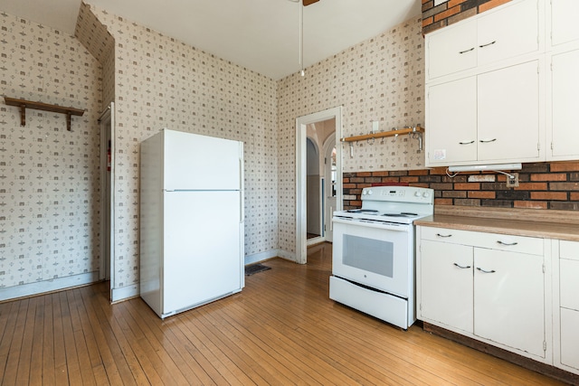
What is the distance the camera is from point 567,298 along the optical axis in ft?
4.90

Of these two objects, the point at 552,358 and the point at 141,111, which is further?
the point at 141,111

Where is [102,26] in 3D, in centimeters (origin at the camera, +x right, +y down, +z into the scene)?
(-188, -167, 258)

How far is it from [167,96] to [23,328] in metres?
2.55

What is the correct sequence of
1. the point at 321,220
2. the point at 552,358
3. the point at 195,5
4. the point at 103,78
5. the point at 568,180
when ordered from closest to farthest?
the point at 552,358 < the point at 568,180 < the point at 195,5 < the point at 103,78 < the point at 321,220

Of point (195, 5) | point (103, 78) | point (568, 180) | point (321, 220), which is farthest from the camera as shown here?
point (321, 220)

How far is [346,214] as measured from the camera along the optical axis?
2.58m

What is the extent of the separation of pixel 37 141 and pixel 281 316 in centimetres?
318

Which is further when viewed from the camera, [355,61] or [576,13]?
[355,61]

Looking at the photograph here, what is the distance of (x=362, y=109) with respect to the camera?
3111 millimetres

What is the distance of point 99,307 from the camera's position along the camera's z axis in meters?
2.52

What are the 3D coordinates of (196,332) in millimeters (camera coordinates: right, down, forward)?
(-759, 1140, 2105)

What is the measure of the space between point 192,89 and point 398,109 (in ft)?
8.14

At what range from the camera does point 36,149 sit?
2.78m

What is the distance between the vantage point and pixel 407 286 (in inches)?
82.1

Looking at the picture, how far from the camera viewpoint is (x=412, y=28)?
2.67 m

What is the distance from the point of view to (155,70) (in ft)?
9.54

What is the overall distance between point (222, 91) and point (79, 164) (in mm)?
1957

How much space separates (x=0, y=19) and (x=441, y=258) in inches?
184

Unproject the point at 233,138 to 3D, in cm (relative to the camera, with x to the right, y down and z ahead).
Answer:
(-80, -78, 371)

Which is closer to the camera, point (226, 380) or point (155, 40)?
point (226, 380)

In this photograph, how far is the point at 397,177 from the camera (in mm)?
2791

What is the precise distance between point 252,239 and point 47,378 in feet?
8.47
